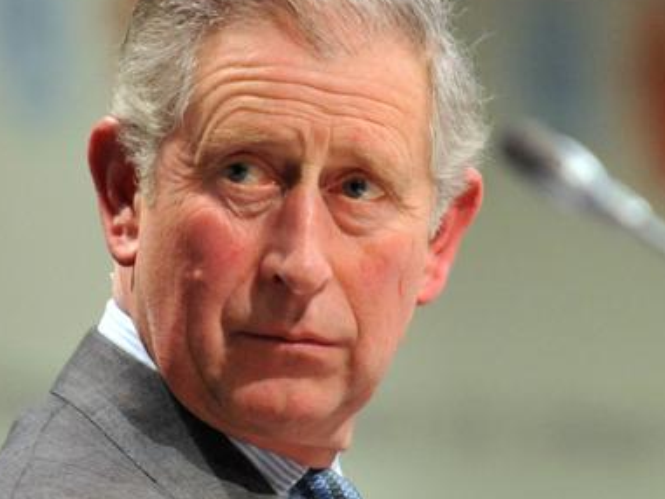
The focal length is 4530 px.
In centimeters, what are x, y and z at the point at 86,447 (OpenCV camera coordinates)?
(-24, 20, 450)

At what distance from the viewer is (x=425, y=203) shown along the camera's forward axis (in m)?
4.85

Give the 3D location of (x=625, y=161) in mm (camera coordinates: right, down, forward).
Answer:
(745, -224, 11522)

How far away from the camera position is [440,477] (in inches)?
421

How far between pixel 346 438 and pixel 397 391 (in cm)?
569

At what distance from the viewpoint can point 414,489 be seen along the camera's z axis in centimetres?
1062

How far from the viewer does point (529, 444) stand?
11022 mm

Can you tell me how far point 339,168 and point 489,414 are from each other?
6344 millimetres

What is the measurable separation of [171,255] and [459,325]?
20.6ft

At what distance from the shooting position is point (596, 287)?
11.4m

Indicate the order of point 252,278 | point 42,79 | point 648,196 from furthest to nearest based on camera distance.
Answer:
1. point 648,196
2. point 42,79
3. point 252,278

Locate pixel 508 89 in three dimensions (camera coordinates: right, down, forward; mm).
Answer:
(435, -394, 11182)

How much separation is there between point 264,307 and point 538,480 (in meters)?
6.51

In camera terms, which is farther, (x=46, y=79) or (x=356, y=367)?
(x=46, y=79)

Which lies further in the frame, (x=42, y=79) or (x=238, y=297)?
(x=42, y=79)

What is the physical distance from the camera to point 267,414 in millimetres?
4607

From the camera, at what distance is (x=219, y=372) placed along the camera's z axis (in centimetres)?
462

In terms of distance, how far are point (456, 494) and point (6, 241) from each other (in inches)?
74.1

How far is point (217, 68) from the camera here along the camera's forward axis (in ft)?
15.3

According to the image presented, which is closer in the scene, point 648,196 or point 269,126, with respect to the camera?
point 269,126

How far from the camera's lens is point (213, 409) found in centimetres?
466

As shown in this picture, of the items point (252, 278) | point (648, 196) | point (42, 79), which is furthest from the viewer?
point (648, 196)

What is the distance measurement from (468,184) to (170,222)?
509 mm
